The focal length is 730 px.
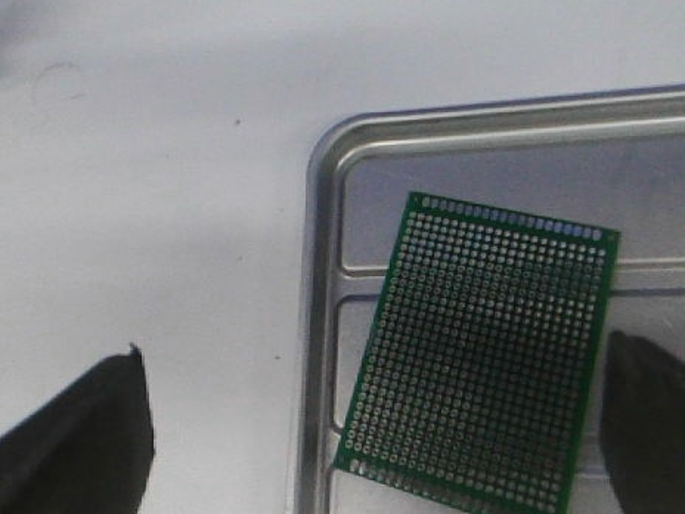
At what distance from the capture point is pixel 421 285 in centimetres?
21.0

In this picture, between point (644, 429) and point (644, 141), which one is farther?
point (644, 141)

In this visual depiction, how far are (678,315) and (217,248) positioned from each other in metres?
0.136

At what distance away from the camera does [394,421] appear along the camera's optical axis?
0.201 m

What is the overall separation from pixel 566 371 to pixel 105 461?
5.04 inches

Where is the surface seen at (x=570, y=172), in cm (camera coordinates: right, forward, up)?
(6.6, 20.7, 2.4)

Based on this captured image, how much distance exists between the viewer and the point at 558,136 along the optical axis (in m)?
0.210

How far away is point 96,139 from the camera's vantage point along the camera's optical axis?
0.260 m

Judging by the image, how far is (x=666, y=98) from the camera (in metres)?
0.198

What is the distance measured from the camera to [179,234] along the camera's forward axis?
9.44 inches

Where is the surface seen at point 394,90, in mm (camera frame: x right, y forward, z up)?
(17, 232, 54)

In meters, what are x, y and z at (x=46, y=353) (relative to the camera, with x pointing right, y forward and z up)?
(-0.095, 0.241, -0.031)

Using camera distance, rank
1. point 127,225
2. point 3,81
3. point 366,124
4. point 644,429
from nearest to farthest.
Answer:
point 644,429, point 366,124, point 127,225, point 3,81

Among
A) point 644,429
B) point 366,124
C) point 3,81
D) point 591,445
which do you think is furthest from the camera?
point 3,81

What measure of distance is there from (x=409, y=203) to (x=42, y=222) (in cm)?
13.0

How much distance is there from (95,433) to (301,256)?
0.431 ft

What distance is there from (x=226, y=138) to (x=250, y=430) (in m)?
0.096

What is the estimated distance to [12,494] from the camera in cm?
7.9

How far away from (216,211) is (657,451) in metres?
0.168

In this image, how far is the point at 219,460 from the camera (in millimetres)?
216

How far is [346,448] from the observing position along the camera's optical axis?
0.202 metres

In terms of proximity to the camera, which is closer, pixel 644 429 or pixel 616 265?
pixel 644 429
